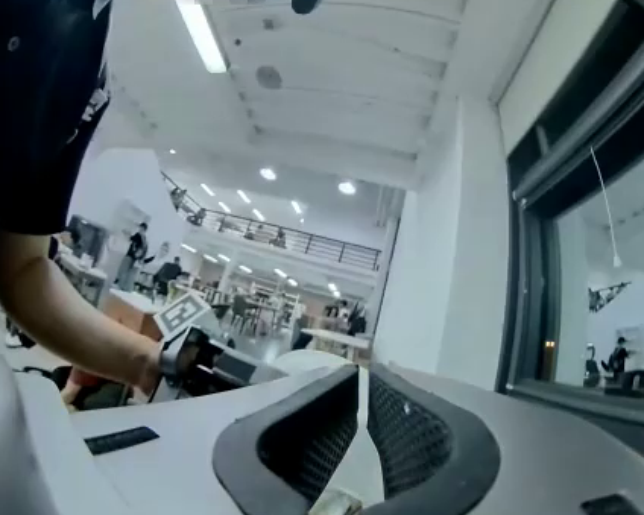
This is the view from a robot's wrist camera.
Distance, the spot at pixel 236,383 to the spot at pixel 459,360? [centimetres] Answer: 76
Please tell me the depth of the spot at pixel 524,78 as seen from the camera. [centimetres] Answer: 66
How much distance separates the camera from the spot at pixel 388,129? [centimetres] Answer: 193
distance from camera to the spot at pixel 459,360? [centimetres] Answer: 67
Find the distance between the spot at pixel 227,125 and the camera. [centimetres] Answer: 252
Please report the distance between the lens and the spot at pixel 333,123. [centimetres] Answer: 209
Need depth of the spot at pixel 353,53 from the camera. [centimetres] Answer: 133
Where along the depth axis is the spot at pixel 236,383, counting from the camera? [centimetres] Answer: 21
